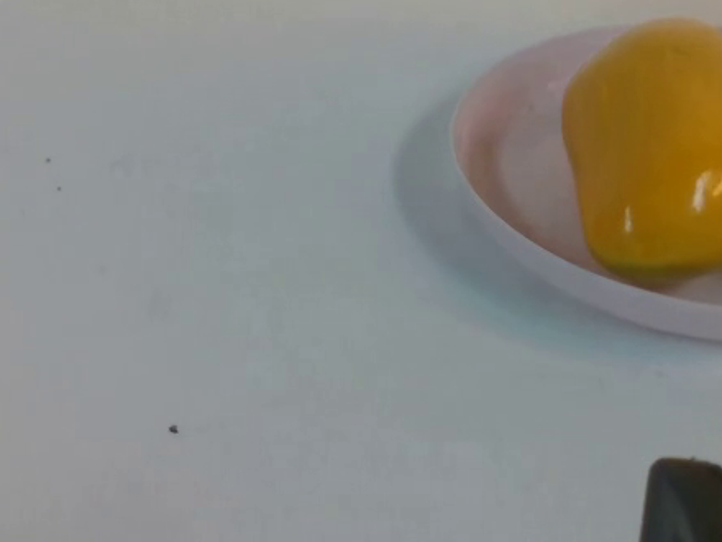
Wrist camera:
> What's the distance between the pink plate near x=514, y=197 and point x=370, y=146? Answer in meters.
0.06 meters
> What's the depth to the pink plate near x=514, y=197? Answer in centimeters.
36 centimeters
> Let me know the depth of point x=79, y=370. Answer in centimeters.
30 centimeters
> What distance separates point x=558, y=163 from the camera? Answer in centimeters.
38 centimeters
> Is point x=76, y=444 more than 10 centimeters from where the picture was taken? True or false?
true
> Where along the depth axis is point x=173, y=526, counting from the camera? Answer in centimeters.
25 centimeters
